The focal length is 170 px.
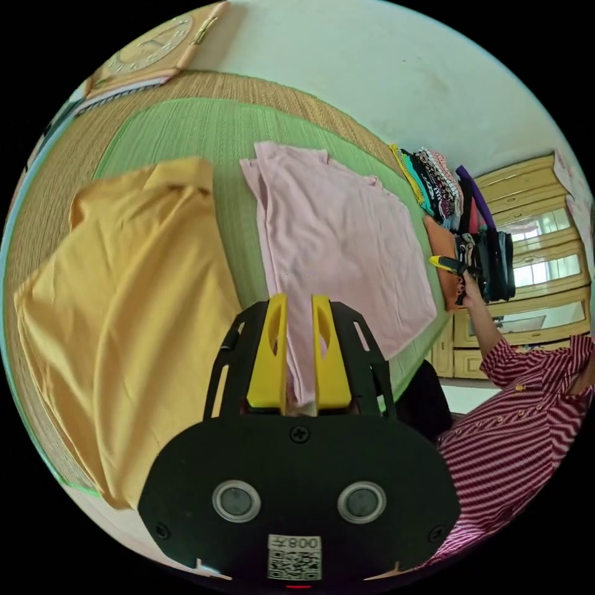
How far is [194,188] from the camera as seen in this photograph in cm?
14.3

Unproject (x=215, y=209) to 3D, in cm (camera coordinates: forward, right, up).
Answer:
(20.3, -11.7, 13.0)

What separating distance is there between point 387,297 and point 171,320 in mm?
380

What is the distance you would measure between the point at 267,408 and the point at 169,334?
5.35 inches

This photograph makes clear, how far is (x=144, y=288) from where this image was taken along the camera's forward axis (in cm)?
12.2

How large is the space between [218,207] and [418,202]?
3.060 ft

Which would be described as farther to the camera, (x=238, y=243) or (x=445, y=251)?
(x=445, y=251)

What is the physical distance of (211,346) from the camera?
16.0cm

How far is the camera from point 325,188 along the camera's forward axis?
0.310 metres

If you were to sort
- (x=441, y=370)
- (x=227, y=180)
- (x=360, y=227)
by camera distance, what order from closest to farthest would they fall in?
(x=227, y=180) < (x=360, y=227) < (x=441, y=370)

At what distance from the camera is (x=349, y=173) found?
1.218ft

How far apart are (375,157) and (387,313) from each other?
0.631 meters

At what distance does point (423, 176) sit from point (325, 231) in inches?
33.68

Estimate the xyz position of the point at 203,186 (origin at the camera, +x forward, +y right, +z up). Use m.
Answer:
(0.153, -0.111, 0.132)

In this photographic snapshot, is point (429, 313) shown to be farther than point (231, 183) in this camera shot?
Yes

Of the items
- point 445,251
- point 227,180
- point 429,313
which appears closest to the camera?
point 227,180

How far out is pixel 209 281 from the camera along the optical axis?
0.166 metres

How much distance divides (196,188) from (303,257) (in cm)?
16.9

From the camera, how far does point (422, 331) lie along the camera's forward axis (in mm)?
422

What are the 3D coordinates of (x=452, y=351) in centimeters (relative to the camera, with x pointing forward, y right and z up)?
(137.3, 159.0, -49.6)

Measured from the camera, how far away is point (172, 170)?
0.125 m

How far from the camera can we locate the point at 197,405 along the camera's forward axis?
143mm

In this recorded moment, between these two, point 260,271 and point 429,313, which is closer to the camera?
point 260,271
